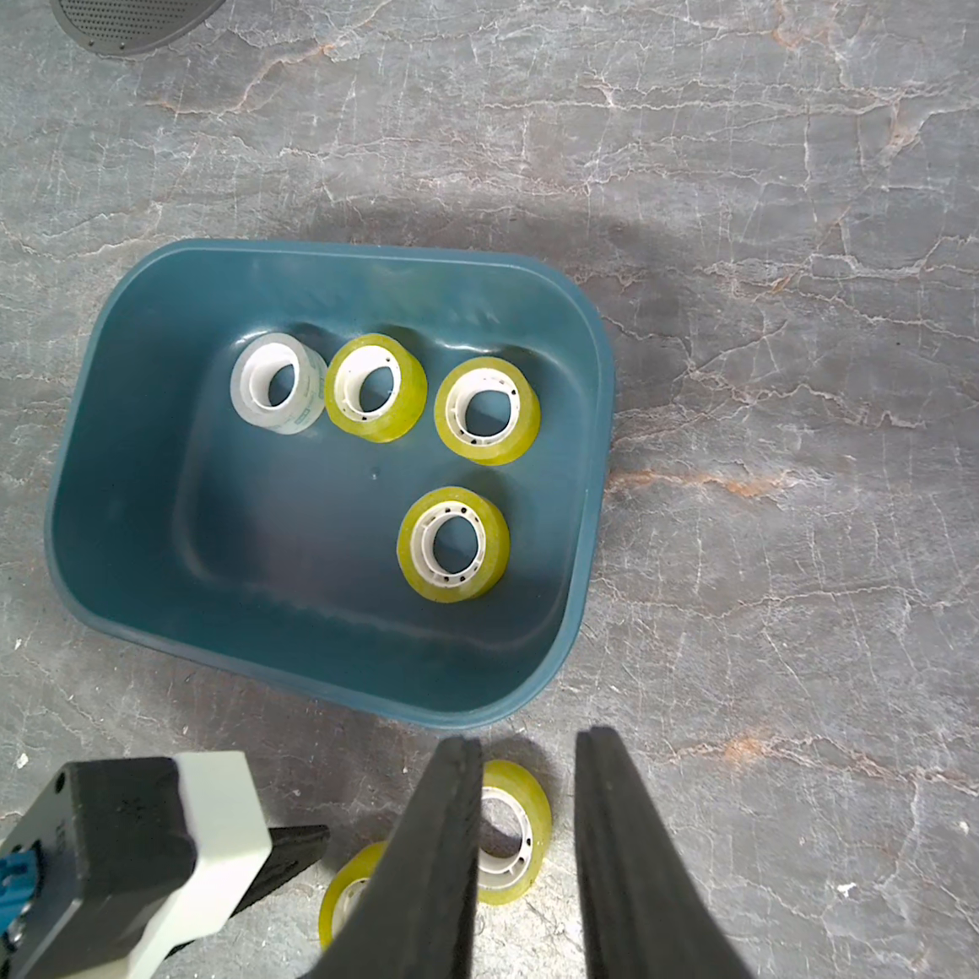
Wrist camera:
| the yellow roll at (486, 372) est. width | 5.1 cm |
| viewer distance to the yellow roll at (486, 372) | 26.6 cm |
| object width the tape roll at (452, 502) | 5.2 cm |
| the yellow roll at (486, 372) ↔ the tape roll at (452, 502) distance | 5.9 cm |
